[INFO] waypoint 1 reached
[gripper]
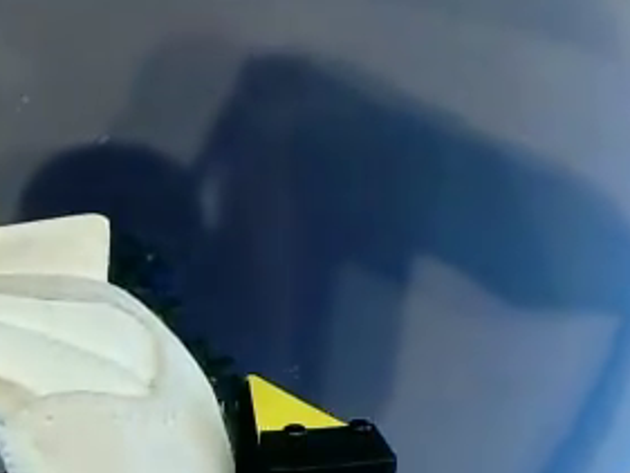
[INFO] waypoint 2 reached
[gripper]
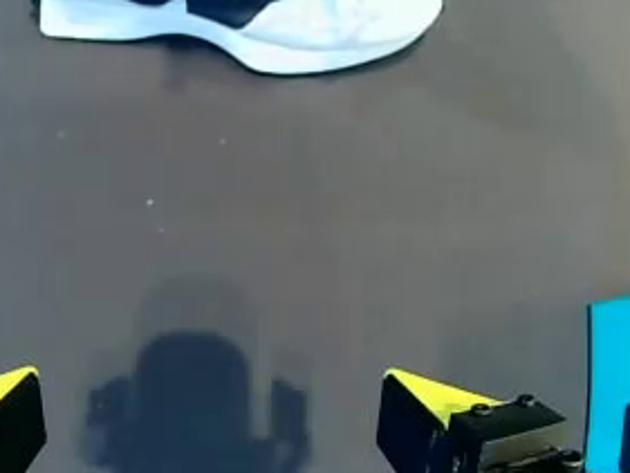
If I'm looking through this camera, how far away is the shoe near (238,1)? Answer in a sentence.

The distance between the lens and the shoe near (238,1) is 25.4 cm.

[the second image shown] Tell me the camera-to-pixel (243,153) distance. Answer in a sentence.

From the lens, pixel (243,153) is about 29.1 cm away.

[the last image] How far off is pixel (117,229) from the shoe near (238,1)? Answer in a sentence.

From the shoe near (238,1) to pixel (117,229) it is 15.8 cm.

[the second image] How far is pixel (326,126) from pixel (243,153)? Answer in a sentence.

distance from pixel (326,126) to pixel (243,153) is roughly 5.9 cm

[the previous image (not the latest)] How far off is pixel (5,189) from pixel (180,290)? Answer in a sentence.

The direct distance between pixel (180,290) and pixel (5,189) works out to 7.9 cm.

